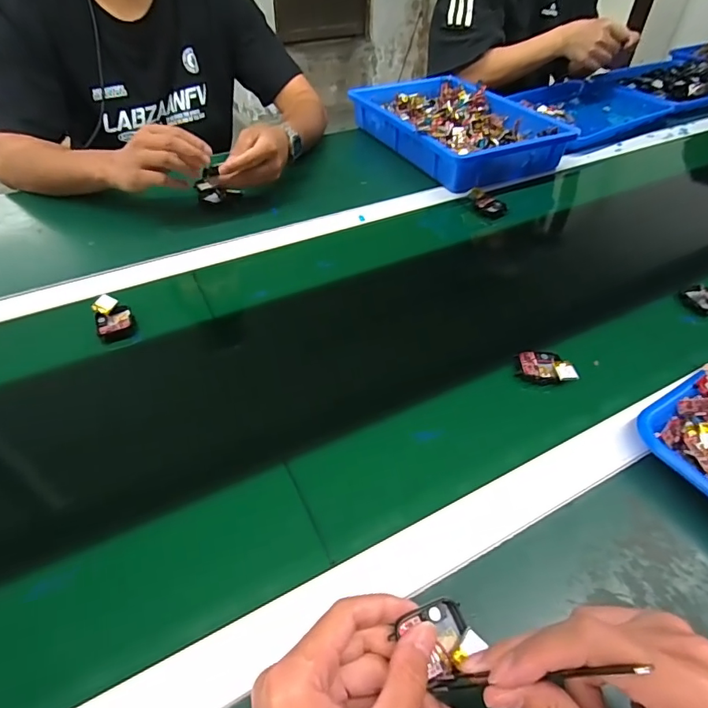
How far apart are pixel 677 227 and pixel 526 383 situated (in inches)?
58.25

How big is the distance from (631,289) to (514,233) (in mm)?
703

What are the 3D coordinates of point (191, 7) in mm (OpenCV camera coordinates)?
(-274, -585, 769)

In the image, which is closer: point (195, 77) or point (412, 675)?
point (412, 675)

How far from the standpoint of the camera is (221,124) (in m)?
0.875

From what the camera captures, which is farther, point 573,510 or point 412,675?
point 573,510

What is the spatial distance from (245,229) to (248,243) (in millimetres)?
67

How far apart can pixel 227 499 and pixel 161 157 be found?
1.425 feet

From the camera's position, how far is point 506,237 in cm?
137.4

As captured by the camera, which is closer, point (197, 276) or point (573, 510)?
point (573, 510)

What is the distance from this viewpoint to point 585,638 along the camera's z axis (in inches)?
7.89

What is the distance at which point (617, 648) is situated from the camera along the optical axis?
0.195m

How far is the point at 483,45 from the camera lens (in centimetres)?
95.6

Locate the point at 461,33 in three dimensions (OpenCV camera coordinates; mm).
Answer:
(229, -681, 967)

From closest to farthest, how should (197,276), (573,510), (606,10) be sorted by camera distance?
(573,510)
(197,276)
(606,10)

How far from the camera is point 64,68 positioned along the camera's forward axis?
2.400 ft

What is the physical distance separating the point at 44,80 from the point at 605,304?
1910mm

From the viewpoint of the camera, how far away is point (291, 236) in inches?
24.18

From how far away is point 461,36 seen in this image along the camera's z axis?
0.966m

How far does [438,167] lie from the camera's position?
27.77 inches

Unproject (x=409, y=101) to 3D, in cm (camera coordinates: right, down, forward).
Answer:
(10.5, -48.1, 86.9)

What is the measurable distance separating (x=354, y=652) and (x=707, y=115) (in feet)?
3.961

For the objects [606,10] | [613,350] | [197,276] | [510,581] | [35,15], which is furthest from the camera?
[606,10]
